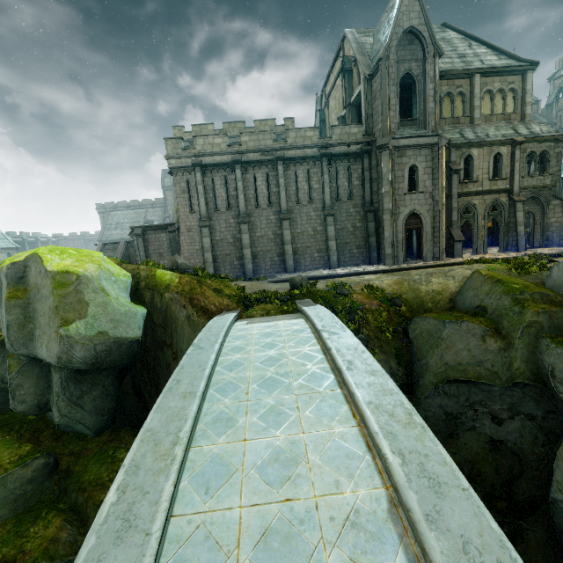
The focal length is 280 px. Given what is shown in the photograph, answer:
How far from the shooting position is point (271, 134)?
21094 millimetres

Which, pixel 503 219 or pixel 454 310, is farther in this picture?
pixel 503 219

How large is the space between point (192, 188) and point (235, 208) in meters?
3.56

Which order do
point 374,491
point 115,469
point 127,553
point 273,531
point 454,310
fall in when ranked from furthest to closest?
point 454,310 > point 115,469 > point 374,491 > point 273,531 > point 127,553

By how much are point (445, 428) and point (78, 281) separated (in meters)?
14.7

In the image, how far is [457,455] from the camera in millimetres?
11156

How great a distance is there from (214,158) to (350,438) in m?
21.5

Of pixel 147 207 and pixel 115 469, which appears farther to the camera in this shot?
pixel 147 207

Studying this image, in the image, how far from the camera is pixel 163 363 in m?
11.0

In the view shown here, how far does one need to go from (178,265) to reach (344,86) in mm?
22651

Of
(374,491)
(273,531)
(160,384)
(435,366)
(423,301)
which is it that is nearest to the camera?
(273,531)

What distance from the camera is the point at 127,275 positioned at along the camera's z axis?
10992 millimetres

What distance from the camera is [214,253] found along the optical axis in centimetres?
2212

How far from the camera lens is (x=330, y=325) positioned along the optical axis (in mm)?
7305

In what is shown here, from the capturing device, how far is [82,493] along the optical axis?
8.65 metres

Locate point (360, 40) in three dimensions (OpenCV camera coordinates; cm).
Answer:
(651, -1988, 2327)

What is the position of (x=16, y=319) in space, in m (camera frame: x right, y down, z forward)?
(-8.18, 1.18, 8.68)

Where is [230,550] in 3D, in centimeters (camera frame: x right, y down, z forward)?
(-50, 268, 281)

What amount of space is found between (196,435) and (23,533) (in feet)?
26.9

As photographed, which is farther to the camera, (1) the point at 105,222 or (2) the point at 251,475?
(1) the point at 105,222

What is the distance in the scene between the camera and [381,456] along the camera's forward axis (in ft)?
11.0

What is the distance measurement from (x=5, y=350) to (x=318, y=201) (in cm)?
1974

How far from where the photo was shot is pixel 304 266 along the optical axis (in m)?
22.6
